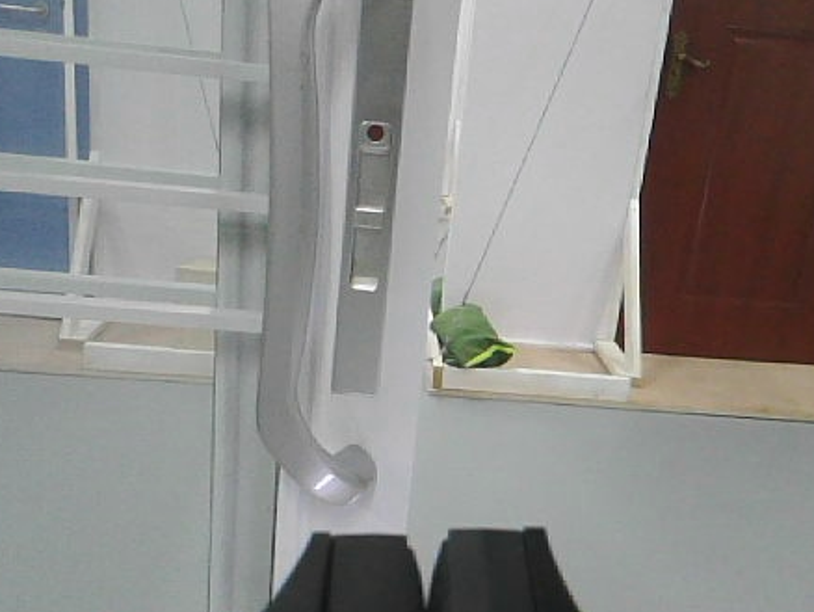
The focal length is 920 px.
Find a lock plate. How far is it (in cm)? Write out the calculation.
Location: (370, 198)
Endpoints: (347, 190), (394, 194)
Span in the image = sqrt((394 - 347)^2 + (194 - 190)^2) = 47 px
Real span: about 2.5 cm
Distance = focal length * real span / span in the image = 920 * 2.5 / 47 = 48.9 cm
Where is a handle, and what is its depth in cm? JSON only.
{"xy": [288, 291], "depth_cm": 47.4}
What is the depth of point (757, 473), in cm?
244.9
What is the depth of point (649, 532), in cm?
207.9
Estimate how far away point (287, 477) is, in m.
0.540
